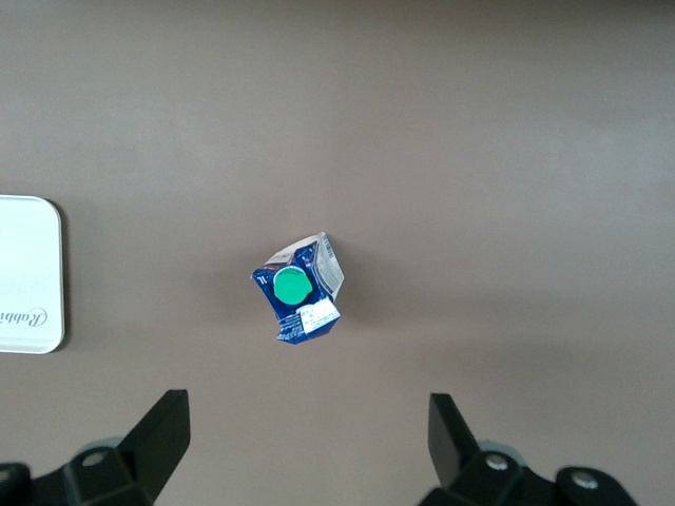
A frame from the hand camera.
Is the milk located at (x=299, y=287) positioned less than 550 millimetres from the arm's fingertips? Yes or no?
Answer: Yes
